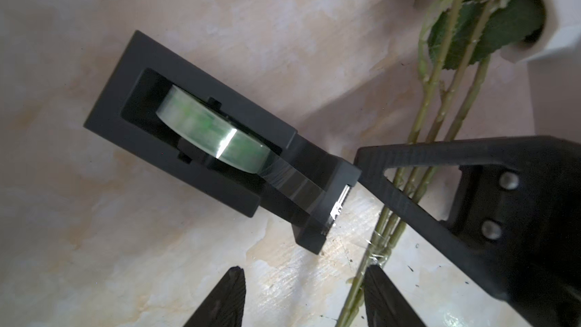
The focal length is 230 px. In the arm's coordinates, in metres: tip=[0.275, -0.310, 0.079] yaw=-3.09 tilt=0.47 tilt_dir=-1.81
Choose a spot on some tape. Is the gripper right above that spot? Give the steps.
Tape: at (212, 139)
Where the gripper would land: (287, 226)
Gap right in the image: about -0.034 m
Gap up in the image: about 0.055 m
Image right, in the arm's axes = (cos(yaw), sin(yaw)) = (cos(-3.09), sin(-3.09)) = (-0.999, -0.052)
Image up, in the arm's axes = (-sin(yaw), cos(yaw)) = (0.052, -0.999)
Move = gap right * image right + gap up * image up = -0.034 * (-0.999, -0.052) + 0.055 * (0.052, -0.999) = (0.037, -0.053) m
Goal = tip + move = (0.275, -0.310) + (0.037, -0.053) = (0.312, -0.363) m
Length of the move = sqrt(0.037^2 + (-0.053)^2) = 0.065 m
Lined up (within 0.02 m)? 0.065 >= 0.02, so no
